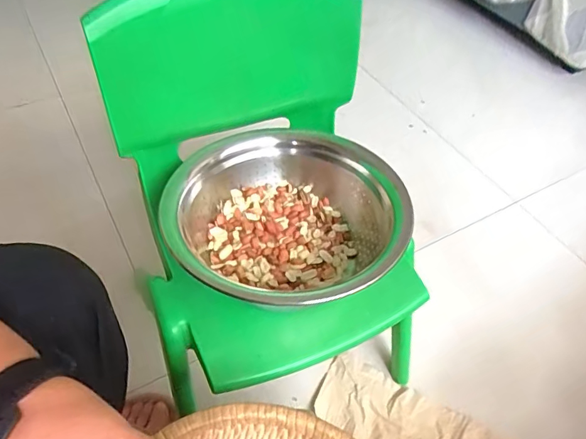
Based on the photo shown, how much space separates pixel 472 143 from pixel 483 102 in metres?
0.20

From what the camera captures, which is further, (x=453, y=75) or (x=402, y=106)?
(x=453, y=75)

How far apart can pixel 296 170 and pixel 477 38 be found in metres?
1.18

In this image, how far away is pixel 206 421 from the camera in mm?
366

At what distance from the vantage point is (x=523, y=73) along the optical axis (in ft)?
4.43

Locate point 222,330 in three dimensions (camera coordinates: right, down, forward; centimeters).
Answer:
(-7.4, 11.6, 46.5)

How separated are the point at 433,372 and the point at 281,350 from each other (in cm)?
41.1

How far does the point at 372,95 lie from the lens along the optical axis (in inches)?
43.87

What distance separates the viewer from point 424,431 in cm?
66.2

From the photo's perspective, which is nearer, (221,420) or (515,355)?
(221,420)

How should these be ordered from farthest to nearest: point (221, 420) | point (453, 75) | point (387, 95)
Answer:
point (453, 75), point (387, 95), point (221, 420)

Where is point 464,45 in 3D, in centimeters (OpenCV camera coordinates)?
(55.1, -56.1, 144.2)

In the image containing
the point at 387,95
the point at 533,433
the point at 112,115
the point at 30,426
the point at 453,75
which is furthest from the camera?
the point at 453,75

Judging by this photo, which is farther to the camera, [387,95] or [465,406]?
[387,95]

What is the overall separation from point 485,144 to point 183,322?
3.135 feet

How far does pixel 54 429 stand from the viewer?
0.22 metres

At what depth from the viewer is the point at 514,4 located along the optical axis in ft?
4.24

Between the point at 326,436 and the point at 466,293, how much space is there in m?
0.57

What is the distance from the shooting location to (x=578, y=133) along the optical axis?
1.26 metres

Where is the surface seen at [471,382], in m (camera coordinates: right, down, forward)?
(0.301, 0.276, 0.762)

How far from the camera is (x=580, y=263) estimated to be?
2.960 feet

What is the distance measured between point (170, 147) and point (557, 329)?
2.410 ft

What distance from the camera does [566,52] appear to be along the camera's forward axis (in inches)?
48.45
